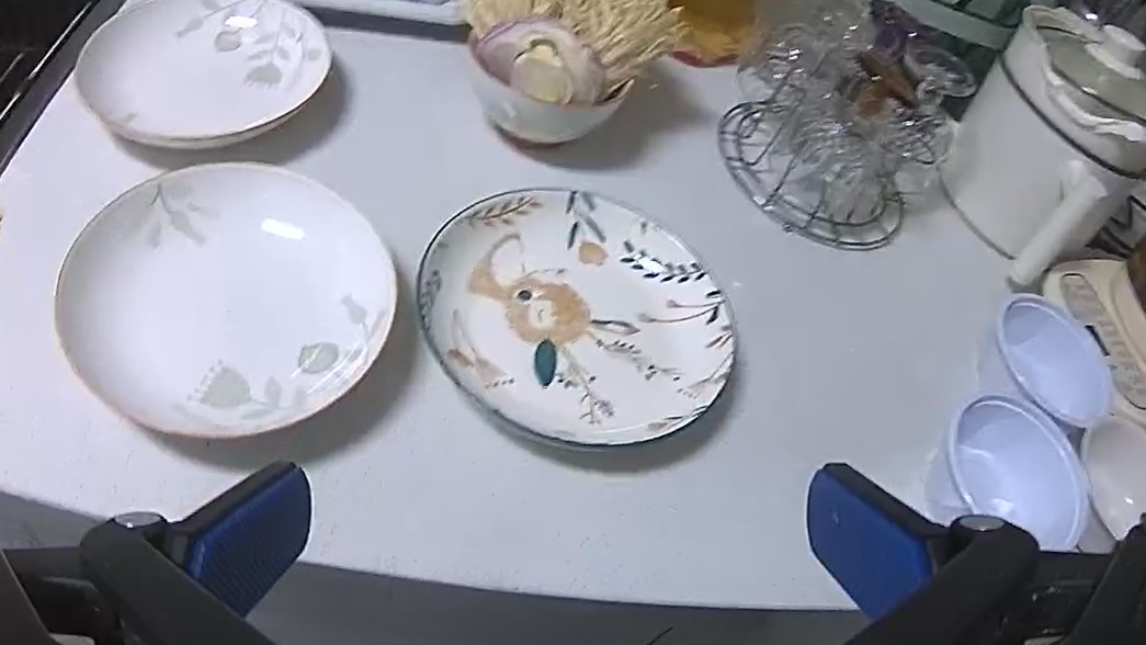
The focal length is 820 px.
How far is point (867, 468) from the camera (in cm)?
47.8
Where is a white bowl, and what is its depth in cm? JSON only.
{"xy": [1134, 479], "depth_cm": 49.7}
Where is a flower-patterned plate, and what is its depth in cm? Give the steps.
Pixel: (577, 318)
Edge pixels: (421, 317), (730, 317)
Size in the image = 730 - 421 = 309 px
Actual size ≈ 18.5 cm
Distance from the camera = focal length · actual size / size in the image = 820 · 18.5 / 309 = 49.1 cm
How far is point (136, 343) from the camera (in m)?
0.40
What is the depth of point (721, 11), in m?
0.70
